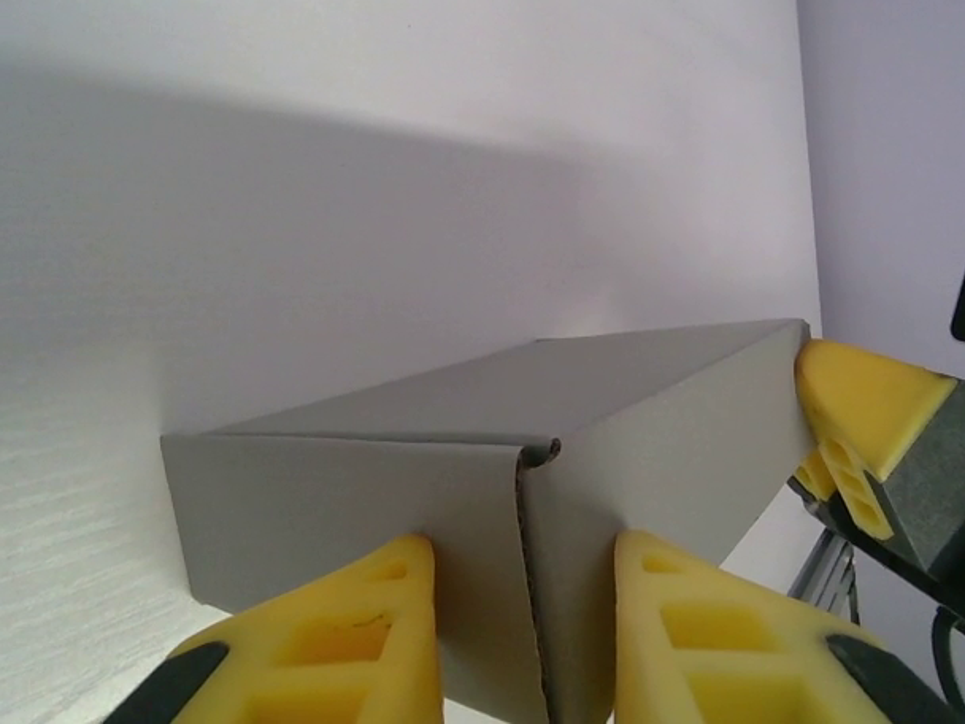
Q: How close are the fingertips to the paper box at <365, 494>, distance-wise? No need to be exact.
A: Around 3cm
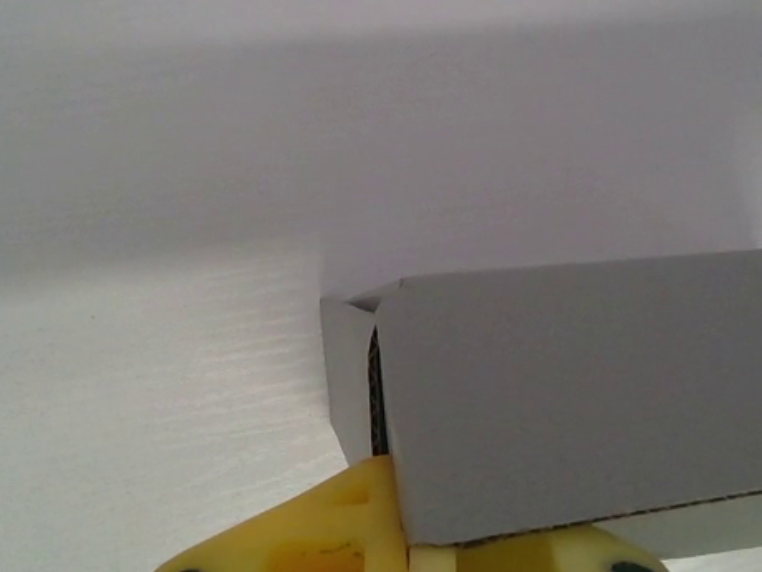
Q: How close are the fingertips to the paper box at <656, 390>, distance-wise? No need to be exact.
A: Around 4cm
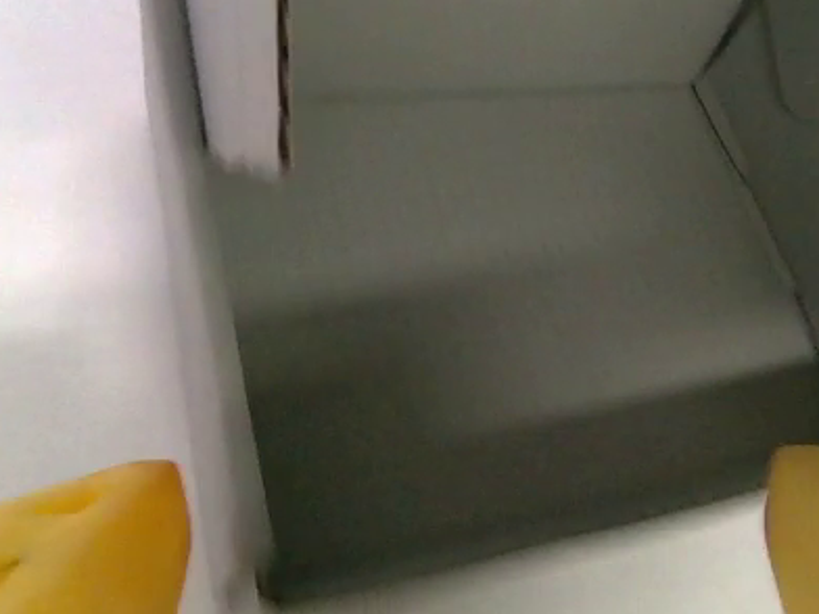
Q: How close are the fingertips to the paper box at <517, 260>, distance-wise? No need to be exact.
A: Around 10cm
